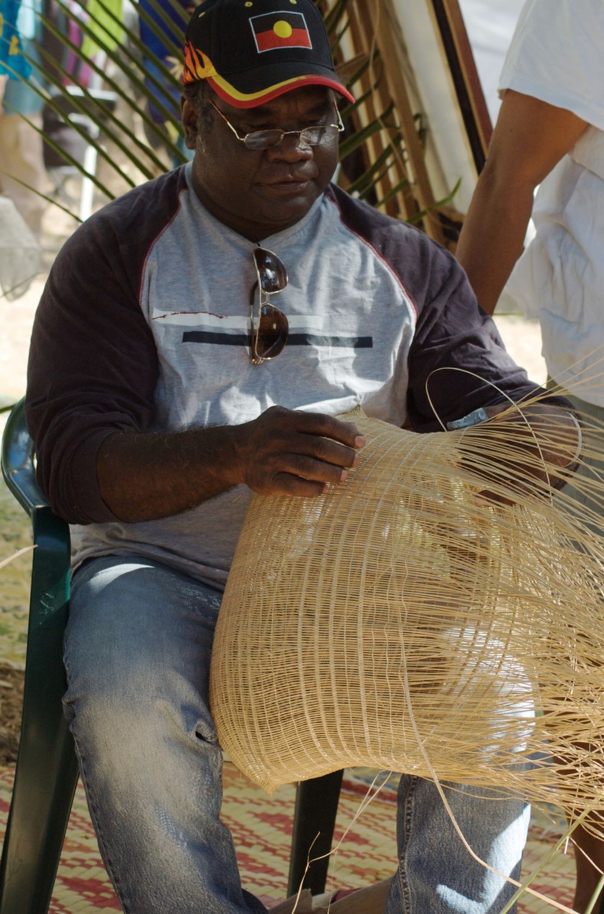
### Quick check: width of the grey t-shirt at column 203, row 366?
about 1.8 feet

### From this vantage point, how far off is the wire-rimmed glasses at column 279, row 133?
about 6.2 feet

### How distant is the wire-rimmed glasses at column 279, row 133 from the grey t-shirt at column 203, row 366?
about 0.9 feet

### Looking at this photo, what's the depth of the grey t-shirt at column 203, row 366?
about 6.2 feet

